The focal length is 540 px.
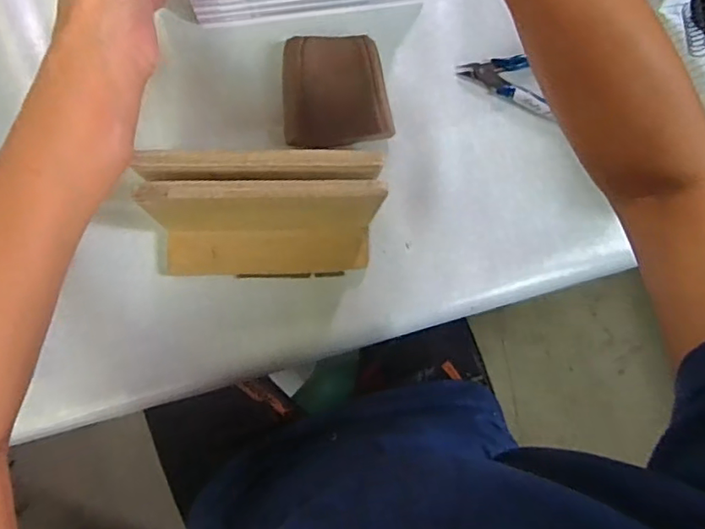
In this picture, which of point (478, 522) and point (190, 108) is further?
point (190, 108)

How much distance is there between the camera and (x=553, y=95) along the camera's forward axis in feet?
1.00

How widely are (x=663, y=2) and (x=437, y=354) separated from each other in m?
0.40

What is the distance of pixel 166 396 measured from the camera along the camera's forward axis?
41.9cm

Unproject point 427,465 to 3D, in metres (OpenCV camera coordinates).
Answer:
(0.053, 0.141, 0.380)

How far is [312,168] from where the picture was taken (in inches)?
13.45

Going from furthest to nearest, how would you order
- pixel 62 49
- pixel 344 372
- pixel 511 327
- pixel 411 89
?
pixel 511 327
pixel 344 372
pixel 411 89
pixel 62 49

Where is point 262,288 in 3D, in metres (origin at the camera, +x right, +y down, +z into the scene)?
(-0.072, 0.019, 0.435)

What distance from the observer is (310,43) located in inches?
17.51

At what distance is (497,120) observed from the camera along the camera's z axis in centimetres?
47.9

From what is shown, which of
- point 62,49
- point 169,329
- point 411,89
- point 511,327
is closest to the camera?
point 62,49

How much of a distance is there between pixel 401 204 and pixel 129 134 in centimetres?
22.9

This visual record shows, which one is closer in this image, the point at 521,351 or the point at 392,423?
the point at 392,423

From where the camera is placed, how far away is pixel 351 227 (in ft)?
1.41

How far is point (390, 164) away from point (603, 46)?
0.705ft

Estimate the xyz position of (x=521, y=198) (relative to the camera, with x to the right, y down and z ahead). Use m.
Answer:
(0.147, -0.058, 0.471)

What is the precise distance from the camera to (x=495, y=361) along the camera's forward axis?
1.37 m

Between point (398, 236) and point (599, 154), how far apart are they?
18.4 cm

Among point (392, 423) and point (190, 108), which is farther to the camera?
point (392, 423)

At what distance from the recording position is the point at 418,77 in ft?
1.55

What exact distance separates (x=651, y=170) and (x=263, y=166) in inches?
8.71

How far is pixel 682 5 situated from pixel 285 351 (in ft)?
1.33

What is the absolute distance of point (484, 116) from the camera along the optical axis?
47.8 centimetres
